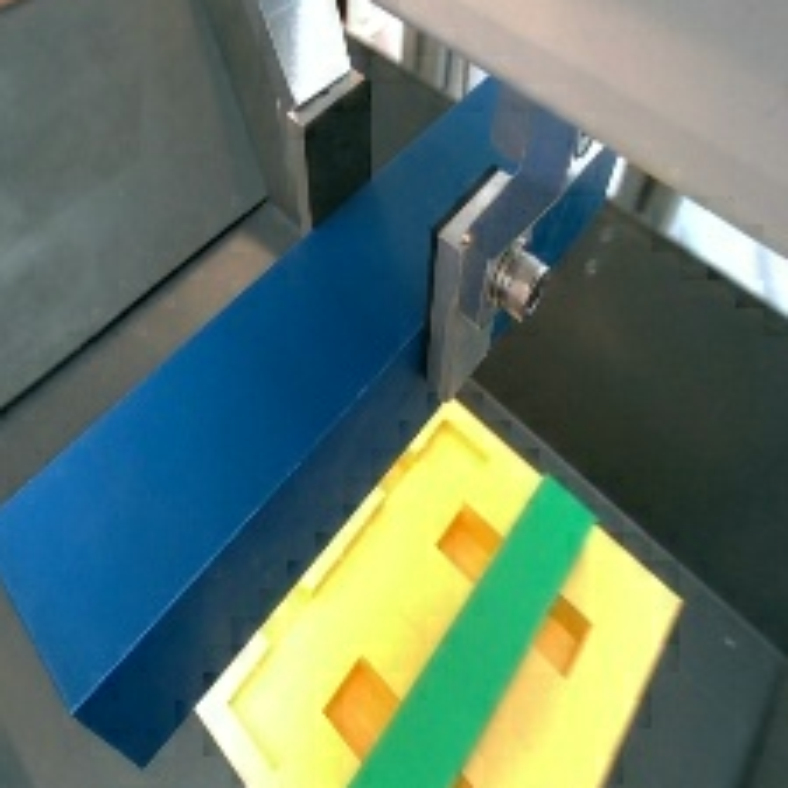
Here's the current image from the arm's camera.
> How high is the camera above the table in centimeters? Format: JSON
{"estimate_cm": 36.4}
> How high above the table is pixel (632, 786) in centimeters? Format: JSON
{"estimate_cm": 0.0}
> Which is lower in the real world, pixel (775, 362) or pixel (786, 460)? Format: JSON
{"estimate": "pixel (786, 460)"}
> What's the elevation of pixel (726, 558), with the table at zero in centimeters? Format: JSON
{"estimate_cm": 2.8}
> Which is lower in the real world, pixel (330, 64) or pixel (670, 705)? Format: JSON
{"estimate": "pixel (670, 705)"}
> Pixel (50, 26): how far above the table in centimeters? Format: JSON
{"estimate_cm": 13.4}
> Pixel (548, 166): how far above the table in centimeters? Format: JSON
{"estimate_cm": 29.5}
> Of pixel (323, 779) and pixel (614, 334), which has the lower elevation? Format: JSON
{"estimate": "pixel (323, 779)"}
